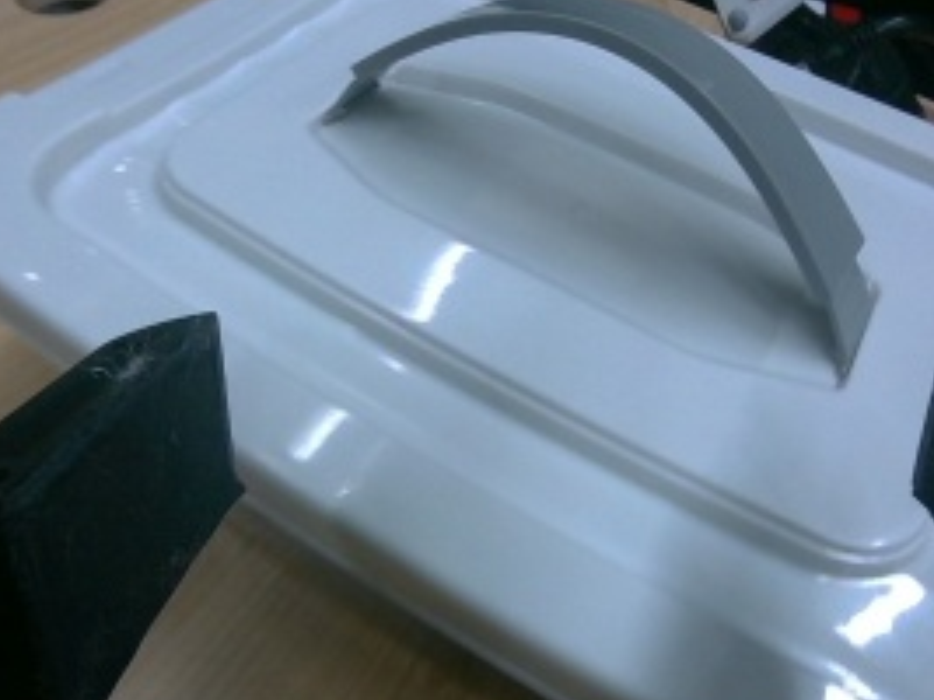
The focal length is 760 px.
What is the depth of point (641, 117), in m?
0.193
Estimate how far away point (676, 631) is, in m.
0.119
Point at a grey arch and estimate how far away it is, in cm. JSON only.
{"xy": [708, 89], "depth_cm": 13.6}
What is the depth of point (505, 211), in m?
0.170
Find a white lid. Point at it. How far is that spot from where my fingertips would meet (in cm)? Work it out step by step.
Where the fingertips would meet: pixel (568, 376), depth ~ 11.4 cm
White lid: pixel (498, 309), depth ~ 15.3 cm
Forward = object depth - fingertip depth = 15.3 - 11.4 = 3.9 cm
Right of the fingertips ~ -1.1 cm
Down from the fingertips ~ -1.1 cm
Total distance = sqrt(forward**2 + right**2 + down**2) = sqrt(3.9**2 + (-1.1)**2 + (-1.1)**2) = 4.2 cm
